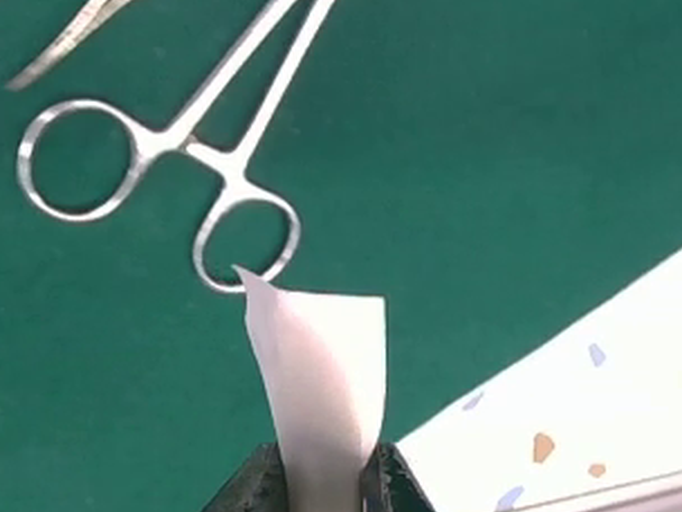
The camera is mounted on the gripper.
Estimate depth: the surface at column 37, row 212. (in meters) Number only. 0.211
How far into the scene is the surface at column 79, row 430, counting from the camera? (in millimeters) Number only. 244
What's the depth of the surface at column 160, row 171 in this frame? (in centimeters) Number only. 21.8
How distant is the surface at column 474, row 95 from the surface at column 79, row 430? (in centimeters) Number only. 14.4
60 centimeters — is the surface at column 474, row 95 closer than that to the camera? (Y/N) Y
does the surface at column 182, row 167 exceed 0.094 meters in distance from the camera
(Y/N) Y
